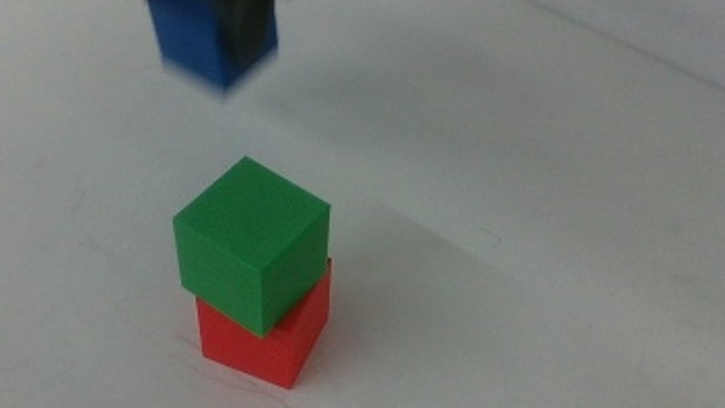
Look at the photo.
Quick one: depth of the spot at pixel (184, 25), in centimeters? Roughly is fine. Roughly 51 cm from the viewpoint.
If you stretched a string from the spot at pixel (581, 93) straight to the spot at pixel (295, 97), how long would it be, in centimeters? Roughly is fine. ~19 cm
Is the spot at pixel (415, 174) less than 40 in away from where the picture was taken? yes
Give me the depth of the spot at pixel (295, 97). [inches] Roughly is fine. About 24 in.
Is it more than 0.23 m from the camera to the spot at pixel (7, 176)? yes
